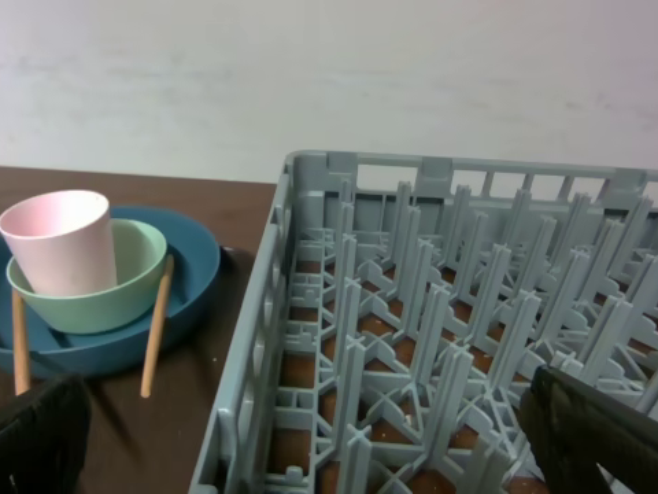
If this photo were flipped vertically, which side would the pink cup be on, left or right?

left

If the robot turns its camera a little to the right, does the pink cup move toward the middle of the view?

no

